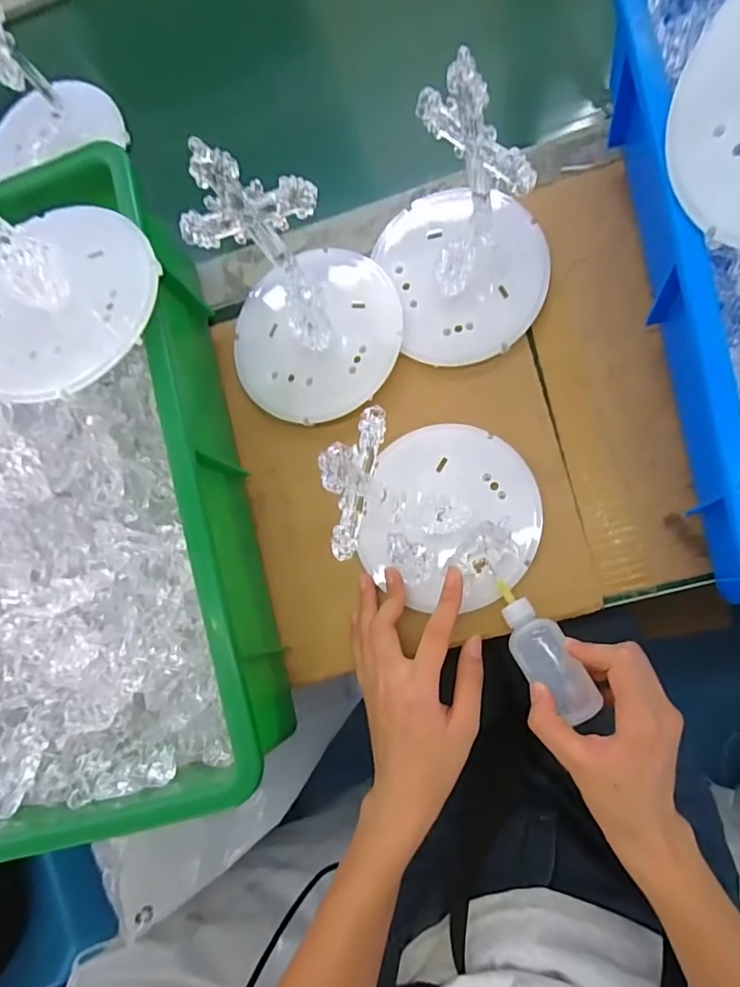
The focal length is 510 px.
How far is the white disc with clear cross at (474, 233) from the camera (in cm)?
32.0
